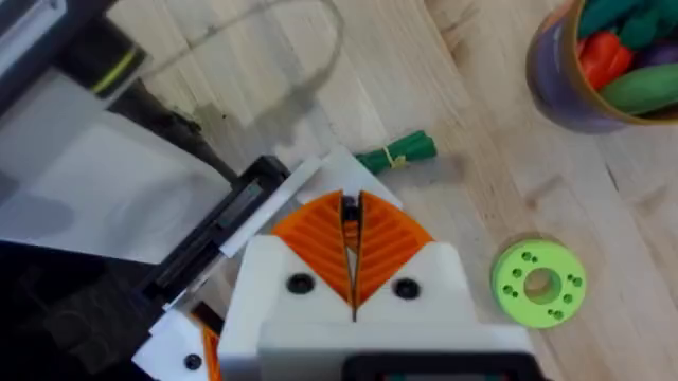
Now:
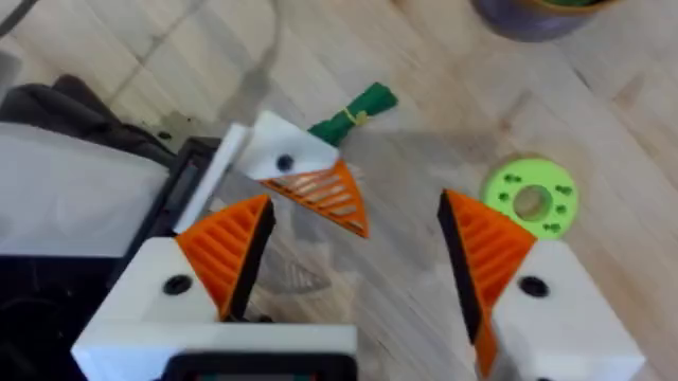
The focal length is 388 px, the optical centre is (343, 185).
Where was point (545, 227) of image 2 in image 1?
[548, 311]
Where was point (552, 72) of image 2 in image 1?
[586, 164]
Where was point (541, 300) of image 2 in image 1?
out of view
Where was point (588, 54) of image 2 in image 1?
[623, 156]
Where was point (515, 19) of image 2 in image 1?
[572, 108]
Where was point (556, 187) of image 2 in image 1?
[568, 276]
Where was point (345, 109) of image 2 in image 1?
[385, 149]
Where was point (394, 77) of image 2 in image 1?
[436, 129]
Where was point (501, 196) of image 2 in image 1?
[514, 271]
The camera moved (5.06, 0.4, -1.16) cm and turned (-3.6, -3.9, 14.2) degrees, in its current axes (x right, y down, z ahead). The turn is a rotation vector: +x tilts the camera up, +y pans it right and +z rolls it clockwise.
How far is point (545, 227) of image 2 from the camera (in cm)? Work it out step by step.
Match in image 1: (548, 311)
Lens distortion: small
Corrected for the turn = (548, 311) rotated by (3.6, 3.9, -14.2) degrees = (602, 231)
Parallax in x = 602 - 545 = 57 px
Pixels from centre = 602 - 343 = 259 px
Depth = (focal length * move right - pixels from centre * move ahead) / parallax = (388 * 5.06 - 259 * (-1.16)) / 57 = (1963.28 - (-300.44)) / 57 = 2263.72 / 57 = 39.7 cm
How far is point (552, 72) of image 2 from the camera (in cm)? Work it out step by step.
Match in image 1: (586, 164)
Lens distortion: small
Corrected for the turn = (586, 164) rotated by (3.6, 3.9, -14.2) degrees = (610, 72)
Parallax in x = 610 - 552 = 58 px
Pixels from centre = 610 - 343 = 267 px
Depth = (focal length * move right - pixels from centre * move ahead) / parallax = (388 * 5.06 - 267 * (-1.16)) / 58 = (1963.28 - (-309.72)) / 58 = 2273 / 58 = 39.2 cm
